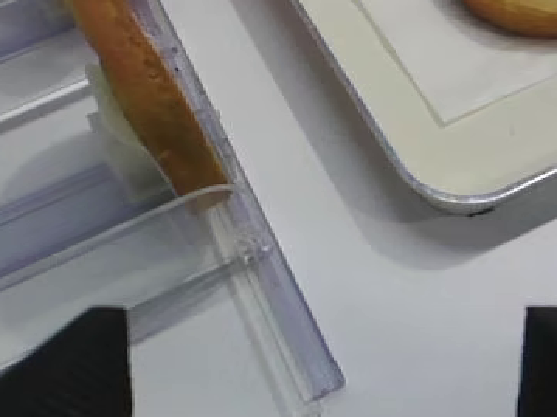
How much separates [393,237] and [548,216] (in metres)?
0.062

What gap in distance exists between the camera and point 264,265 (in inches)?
12.10

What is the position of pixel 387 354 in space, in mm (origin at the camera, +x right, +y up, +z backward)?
(40, -54, -282)

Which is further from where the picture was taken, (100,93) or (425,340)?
(425,340)

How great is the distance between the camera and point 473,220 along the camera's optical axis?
0.993ft

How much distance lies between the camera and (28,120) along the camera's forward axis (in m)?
0.363

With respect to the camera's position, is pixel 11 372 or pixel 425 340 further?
pixel 425 340

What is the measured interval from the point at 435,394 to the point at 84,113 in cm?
20.3

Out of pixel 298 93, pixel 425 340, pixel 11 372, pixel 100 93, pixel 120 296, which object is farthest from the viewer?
pixel 298 93

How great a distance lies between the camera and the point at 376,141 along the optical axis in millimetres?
327

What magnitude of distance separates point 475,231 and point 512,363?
54mm

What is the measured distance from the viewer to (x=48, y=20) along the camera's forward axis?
0.391m

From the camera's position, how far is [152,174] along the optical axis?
0.307 m

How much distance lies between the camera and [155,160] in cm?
26.1

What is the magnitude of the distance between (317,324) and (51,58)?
7.61 inches

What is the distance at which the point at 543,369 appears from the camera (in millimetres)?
106

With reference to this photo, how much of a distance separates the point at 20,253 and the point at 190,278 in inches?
2.96

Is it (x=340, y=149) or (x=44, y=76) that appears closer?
(x=340, y=149)

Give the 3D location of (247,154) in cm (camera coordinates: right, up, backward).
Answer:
(-1.4, 2.4, -33.5)

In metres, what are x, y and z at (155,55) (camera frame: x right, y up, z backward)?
(-0.039, 0.050, -0.247)

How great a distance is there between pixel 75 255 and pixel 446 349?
0.513 feet

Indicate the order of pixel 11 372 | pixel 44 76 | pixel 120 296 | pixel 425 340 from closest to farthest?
pixel 11 372 < pixel 425 340 < pixel 120 296 < pixel 44 76

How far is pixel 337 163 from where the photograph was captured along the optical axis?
1.067ft
